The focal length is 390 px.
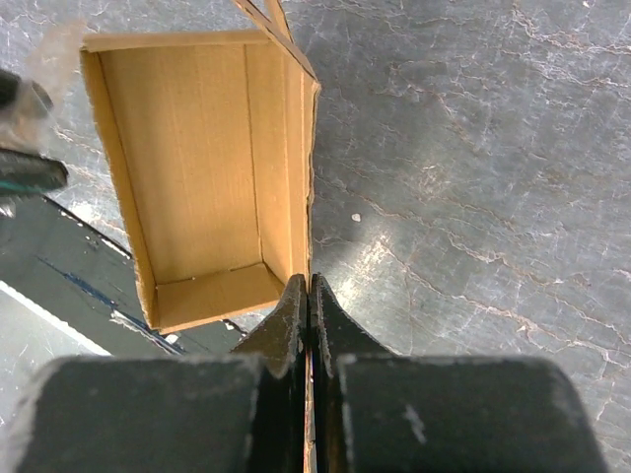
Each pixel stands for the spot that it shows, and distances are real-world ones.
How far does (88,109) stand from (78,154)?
0.041 m

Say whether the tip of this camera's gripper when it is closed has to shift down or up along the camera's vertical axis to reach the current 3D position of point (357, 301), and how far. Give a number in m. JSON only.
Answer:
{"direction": "down", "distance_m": 0.035}

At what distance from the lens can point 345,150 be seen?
11.30 inches

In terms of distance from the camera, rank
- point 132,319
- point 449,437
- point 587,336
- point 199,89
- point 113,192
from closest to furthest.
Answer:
1. point 449,437
2. point 199,89
3. point 587,336
4. point 113,192
5. point 132,319

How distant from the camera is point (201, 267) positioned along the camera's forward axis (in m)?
0.319

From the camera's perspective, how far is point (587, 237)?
27.0 cm

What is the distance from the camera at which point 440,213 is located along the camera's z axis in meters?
0.287

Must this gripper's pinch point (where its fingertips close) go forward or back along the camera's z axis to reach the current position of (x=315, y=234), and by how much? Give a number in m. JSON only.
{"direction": "forward", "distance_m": 0.163}

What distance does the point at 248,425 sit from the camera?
0.112ft

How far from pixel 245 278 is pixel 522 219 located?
0.707ft

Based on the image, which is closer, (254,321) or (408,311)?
(408,311)

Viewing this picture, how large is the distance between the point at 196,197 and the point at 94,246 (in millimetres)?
142

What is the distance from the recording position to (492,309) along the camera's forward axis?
30.2cm

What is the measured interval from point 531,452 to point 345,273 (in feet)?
0.949

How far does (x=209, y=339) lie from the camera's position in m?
0.368

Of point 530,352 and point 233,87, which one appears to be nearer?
point 233,87

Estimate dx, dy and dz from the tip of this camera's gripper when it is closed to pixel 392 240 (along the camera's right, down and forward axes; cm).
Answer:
(6.4, -1.5, 15.2)

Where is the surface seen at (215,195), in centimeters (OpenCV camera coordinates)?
(-7.7, -3.3, 30.2)

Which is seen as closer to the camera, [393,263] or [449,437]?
[449,437]

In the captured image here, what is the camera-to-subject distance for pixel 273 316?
0.333 feet

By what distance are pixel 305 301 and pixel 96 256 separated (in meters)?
0.323

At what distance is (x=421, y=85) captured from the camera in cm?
26.3

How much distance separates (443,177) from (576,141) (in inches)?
3.43

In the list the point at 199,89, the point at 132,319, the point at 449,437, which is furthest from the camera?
the point at 132,319

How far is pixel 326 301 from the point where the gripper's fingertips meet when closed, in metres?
0.036

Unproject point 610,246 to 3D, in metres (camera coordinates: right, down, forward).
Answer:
(0.210, 0.007, 0.269)

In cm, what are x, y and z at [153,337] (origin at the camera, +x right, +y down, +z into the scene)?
(-15.8, 9.9, 37.7)
